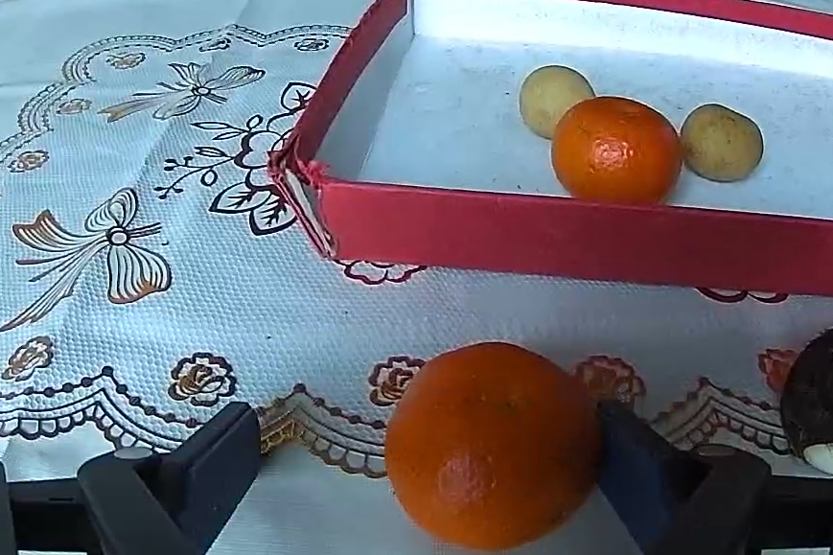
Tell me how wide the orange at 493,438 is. approximately 4.0cm
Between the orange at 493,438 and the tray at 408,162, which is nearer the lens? the orange
